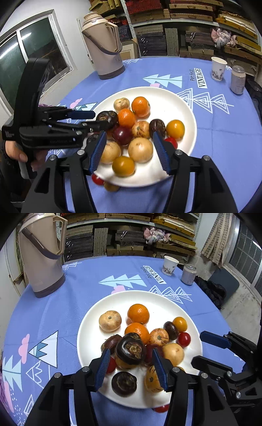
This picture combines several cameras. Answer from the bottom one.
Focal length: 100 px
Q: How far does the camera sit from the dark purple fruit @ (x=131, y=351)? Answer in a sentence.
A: Looking through the camera, the dark purple fruit @ (x=131, y=351) is about 0.127 m away.
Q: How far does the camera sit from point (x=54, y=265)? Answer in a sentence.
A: Looking through the camera, point (x=54, y=265) is about 0.223 m away.
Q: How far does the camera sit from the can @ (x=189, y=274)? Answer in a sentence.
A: Looking through the camera, the can @ (x=189, y=274) is about 0.350 m away.
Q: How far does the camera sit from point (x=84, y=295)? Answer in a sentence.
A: Looking through the camera, point (x=84, y=295) is about 0.272 m away.
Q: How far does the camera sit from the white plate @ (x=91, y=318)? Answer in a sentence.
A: Looking through the camera, the white plate @ (x=91, y=318) is about 0.194 m away.
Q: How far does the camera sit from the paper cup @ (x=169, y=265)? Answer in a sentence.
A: Looking through the camera, the paper cup @ (x=169, y=265) is about 0.374 m away.
